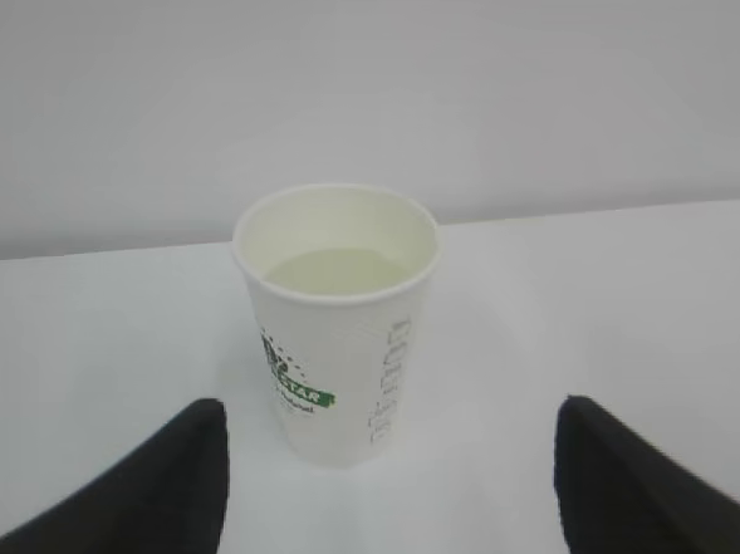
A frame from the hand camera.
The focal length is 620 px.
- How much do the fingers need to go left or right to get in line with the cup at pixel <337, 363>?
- It's 2.0 centimetres left.
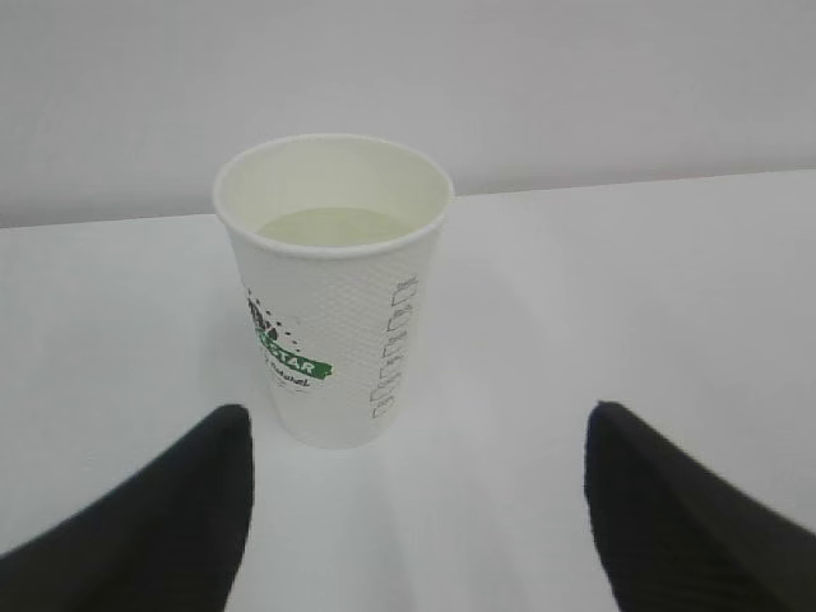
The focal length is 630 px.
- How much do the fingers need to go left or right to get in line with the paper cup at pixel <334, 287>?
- It's 2.7 centimetres left.
